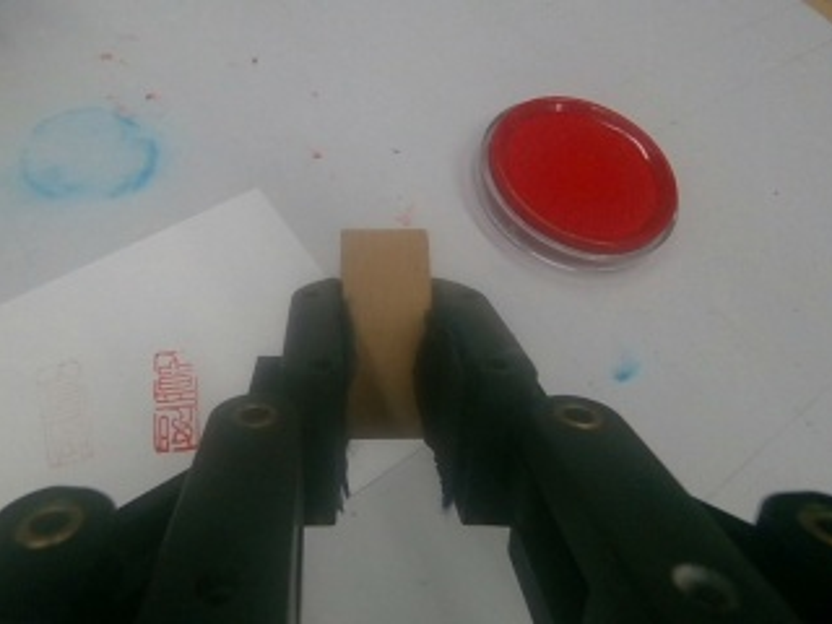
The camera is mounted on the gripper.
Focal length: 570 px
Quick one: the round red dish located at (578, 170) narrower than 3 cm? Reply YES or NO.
NO.
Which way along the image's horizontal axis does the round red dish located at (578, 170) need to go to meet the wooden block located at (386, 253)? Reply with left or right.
left
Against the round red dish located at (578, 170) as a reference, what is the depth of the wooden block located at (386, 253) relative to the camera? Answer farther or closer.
closer
